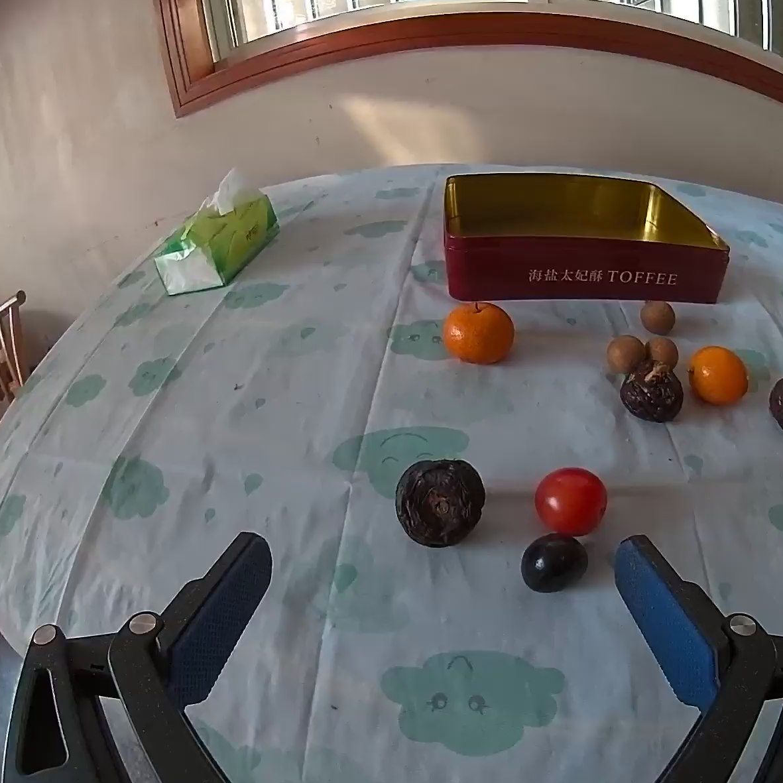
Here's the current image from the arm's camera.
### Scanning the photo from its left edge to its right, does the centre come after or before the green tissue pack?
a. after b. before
a. after

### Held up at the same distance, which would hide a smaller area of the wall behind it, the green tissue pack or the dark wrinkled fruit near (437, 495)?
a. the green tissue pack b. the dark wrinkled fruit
b. the dark wrinkled fruit

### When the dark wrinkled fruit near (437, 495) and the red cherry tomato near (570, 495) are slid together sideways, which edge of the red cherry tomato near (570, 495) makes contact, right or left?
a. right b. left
b. left

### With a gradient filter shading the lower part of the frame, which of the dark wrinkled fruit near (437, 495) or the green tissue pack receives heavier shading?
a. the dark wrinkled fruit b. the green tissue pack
a. the dark wrinkled fruit

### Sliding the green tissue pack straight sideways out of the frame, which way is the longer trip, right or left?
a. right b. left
a. right

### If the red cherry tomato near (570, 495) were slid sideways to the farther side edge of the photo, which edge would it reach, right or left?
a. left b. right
a. left

